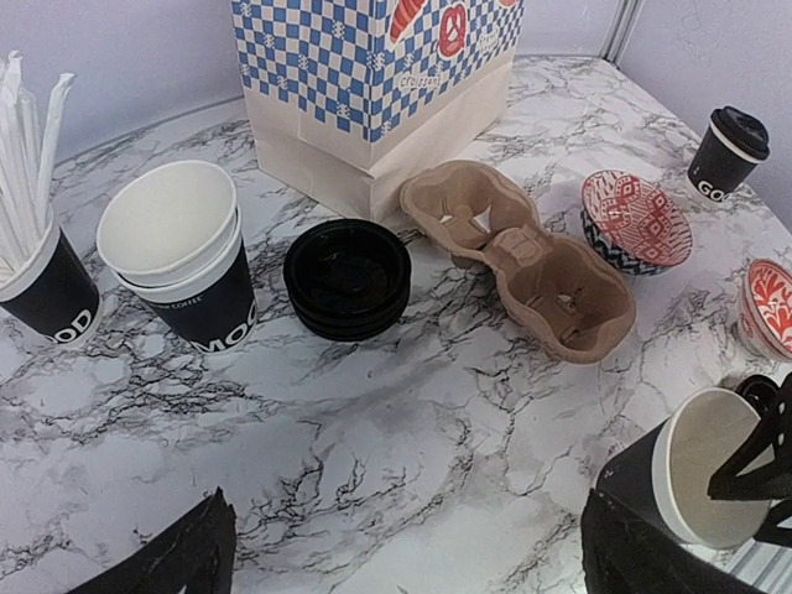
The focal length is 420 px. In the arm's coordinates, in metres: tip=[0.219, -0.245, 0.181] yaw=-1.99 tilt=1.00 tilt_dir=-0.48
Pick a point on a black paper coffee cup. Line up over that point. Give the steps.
Black paper coffee cup: pixel (53, 296)
Spot straight below the gripper: (384, 535)
Error right in the image ≈ -0.253 m
Error up in the image ≈ 0.129 m
Image right, in the arm's axes = (cos(yaw), sin(yaw)) = (cos(-1.99), sin(-1.99)) = (-0.407, -0.913)
Image up, in the arm's axes = (-sin(yaw), cos(yaw)) = (0.913, -0.407)
Move = error right × image right + error up × image up = -0.253 × (-0.407, -0.913) + 0.129 × (0.913, -0.407) = (0.221, 0.178) m
Target = tip + move = (0.219, -0.245) + (0.221, 0.178) = (0.440, -0.067) m
Distance to move = √(0.221² + 0.178²) = 0.284 m
Lined up before moving (within 0.02 m)? 0.284 ≥ 0.02, so no
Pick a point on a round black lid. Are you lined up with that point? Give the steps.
Round black lid: pixel (348, 269)
Spot straight below the gripper: (384, 535)
Error right in the image ≈ -0.030 m
Error up in the image ≈ 0.185 m
Image right, in the arm's axes = (cos(yaw), sin(yaw)) = (cos(-1.99), sin(-1.99)) = (-0.407, -0.913)
Image up, in the arm's axes = (-sin(yaw), cos(yaw)) = (0.913, -0.407)
Move = error right × image right + error up × image up = -0.030 × (-0.407, -0.913) + 0.185 × (0.913, -0.407) = (0.181, -0.048) m
Target = tip + move = (0.219, -0.245) + (0.181, -0.048) = (0.400, -0.293) m
Distance to move = √(0.181² + (-0.048)²) = 0.187 m
Lined up (within 0.02 m)? 0.187 ≥ 0.02, so no
